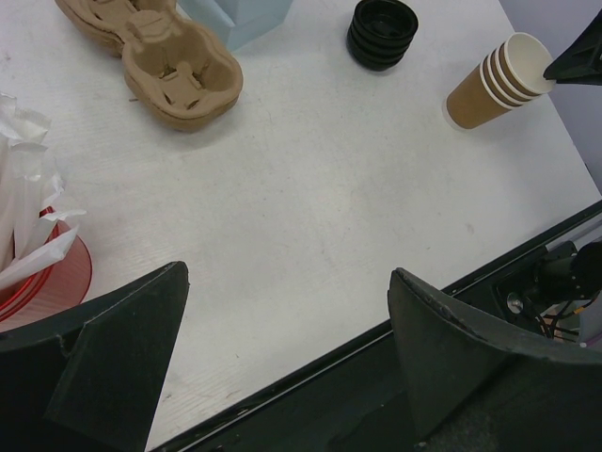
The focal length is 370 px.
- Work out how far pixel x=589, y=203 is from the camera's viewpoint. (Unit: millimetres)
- About 650 millimetres
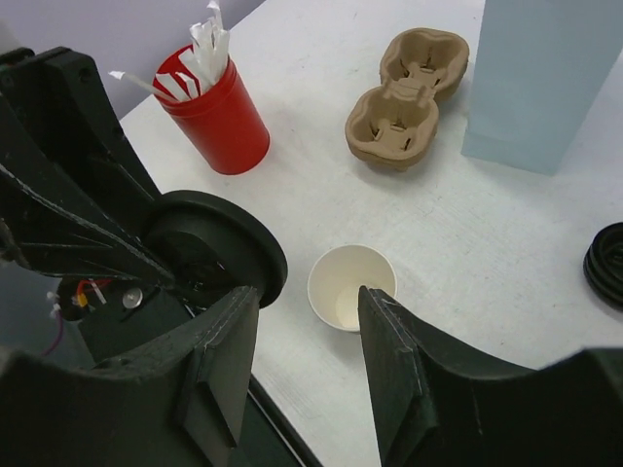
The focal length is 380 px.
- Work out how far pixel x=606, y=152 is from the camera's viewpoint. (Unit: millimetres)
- About 457 millimetres
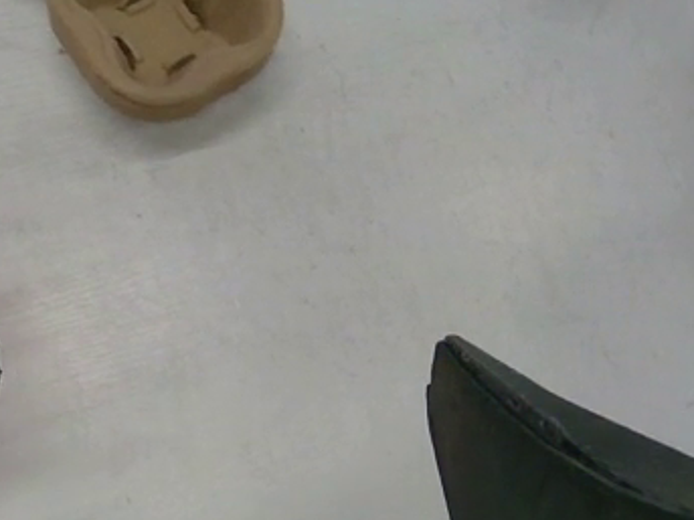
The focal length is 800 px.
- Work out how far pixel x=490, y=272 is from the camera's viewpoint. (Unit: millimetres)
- About 472 millimetres
